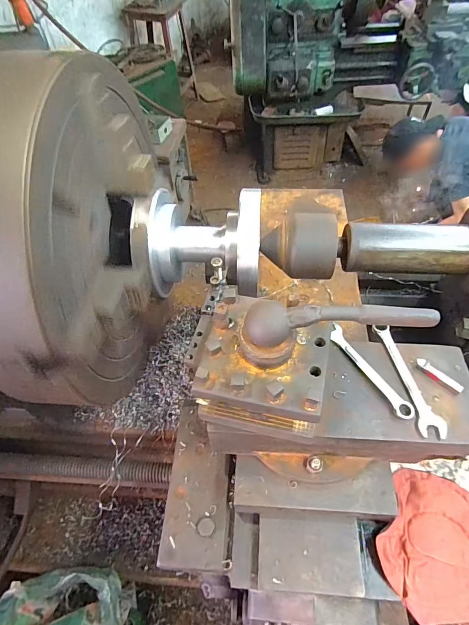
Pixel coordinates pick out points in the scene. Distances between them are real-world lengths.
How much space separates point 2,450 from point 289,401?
0.688m

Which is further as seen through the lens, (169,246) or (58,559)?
(58,559)

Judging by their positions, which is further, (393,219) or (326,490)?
(393,219)

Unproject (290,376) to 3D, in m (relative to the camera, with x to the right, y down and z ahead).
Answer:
(0.060, 0.069, 0.397)

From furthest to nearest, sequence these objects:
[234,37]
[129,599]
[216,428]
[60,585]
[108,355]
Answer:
[234,37]
[129,599]
[60,585]
[108,355]
[216,428]

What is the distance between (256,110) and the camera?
2.086 metres

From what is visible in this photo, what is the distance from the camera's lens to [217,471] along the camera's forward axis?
56.6 cm

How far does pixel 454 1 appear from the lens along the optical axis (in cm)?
176.8

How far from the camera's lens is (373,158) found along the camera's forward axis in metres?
2.479

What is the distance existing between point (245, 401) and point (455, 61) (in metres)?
2.176

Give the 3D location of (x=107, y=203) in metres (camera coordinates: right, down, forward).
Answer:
(-0.176, -0.152, 0.515)

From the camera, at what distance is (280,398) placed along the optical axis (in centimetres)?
38.4

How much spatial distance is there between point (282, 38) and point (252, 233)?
6.152 ft

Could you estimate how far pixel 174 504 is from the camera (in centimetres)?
54.3

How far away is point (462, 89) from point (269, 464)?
7.891 ft

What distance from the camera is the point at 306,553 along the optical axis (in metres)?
0.474

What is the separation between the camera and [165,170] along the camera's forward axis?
174.6 centimetres

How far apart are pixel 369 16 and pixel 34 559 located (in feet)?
8.447

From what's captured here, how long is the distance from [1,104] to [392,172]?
1781mm

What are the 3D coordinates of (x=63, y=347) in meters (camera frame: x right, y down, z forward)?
(-0.190, 0.039, 0.415)

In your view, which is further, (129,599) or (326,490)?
(129,599)

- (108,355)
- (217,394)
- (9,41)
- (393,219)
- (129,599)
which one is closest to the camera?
(217,394)

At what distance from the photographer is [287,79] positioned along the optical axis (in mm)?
1963
